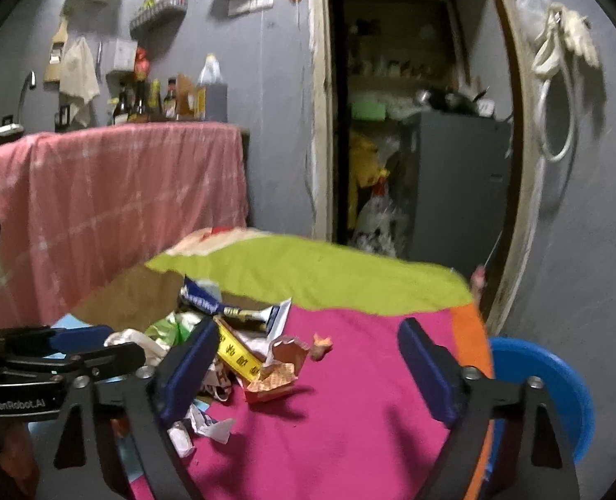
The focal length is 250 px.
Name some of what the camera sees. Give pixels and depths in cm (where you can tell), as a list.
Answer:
- orange crumpled wrapper [276,374]: 12.9 cm
- open doorway [412,140]: 102.1 cm
- blue bin [549,388]

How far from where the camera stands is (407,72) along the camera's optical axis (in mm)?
1490

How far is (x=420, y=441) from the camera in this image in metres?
0.116

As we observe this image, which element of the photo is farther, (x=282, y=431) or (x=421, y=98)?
(x=421, y=98)

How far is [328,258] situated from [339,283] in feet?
0.238

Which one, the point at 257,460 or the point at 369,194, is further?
the point at 369,194

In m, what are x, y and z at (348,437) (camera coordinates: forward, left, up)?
(0.129, -0.026, -0.120)

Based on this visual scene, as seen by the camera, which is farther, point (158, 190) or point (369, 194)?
point (369, 194)

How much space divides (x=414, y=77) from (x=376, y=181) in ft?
3.112

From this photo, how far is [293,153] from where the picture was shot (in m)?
0.733

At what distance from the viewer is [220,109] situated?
0.598 m

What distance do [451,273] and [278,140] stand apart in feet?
2.044

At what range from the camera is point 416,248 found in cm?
110.4

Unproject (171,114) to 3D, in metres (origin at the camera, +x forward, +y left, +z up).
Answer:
(0.635, 0.432, 0.431)

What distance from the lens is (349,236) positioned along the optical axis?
1719 millimetres

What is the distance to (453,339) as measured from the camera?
184 mm

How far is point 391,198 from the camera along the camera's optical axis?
1.583 meters

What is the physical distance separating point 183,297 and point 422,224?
1.053 metres
